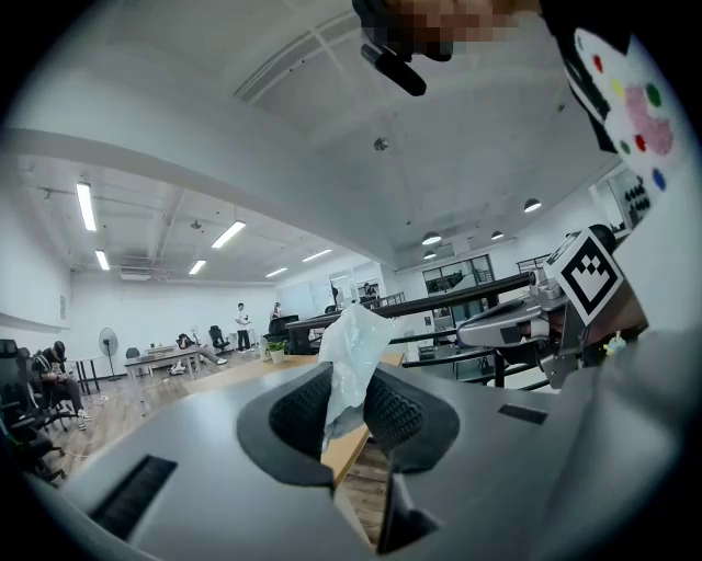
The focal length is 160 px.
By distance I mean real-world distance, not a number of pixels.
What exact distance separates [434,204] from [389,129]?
3.358 meters

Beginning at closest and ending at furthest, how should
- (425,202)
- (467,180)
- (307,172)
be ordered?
(307,172) < (467,180) < (425,202)

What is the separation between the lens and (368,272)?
247.32 inches

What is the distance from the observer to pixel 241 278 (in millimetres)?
5933

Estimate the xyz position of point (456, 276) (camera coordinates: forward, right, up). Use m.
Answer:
(6.356, 4.575, 0.187)

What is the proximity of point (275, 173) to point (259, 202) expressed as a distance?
0.483 meters

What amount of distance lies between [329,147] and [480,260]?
7358 mm

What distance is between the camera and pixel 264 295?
6578 mm

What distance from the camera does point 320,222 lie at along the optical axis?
2.237 m

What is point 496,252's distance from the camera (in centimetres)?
592.4

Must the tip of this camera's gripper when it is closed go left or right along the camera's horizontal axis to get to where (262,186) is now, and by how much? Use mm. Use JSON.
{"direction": "left", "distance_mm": 858}

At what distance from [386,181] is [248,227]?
12.595 ft

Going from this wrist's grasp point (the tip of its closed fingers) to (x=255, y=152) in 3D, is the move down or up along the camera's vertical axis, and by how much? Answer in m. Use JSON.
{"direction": "up", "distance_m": 1.374}

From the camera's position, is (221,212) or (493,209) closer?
(221,212)

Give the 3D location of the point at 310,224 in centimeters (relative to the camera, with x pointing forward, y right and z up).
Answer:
(206.5, -51.1, 74.8)

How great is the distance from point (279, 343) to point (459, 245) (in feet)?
24.752

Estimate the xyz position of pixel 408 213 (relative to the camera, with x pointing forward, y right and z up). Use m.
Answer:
(5.132, 1.962, 2.284)

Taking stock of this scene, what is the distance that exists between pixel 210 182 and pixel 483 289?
2.050 m

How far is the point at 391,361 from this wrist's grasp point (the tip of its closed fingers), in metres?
0.813

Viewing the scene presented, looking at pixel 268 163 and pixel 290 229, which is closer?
pixel 268 163

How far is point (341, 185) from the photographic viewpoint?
3241 mm

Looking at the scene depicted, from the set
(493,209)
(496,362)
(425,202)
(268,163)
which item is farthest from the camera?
(493,209)

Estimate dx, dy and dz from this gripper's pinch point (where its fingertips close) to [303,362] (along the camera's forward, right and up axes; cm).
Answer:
(96.2, -33.7, -52.0)

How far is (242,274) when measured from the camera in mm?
5990

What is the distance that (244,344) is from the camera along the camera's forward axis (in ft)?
18.531

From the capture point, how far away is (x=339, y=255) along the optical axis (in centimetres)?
650.2

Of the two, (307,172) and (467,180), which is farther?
(467,180)
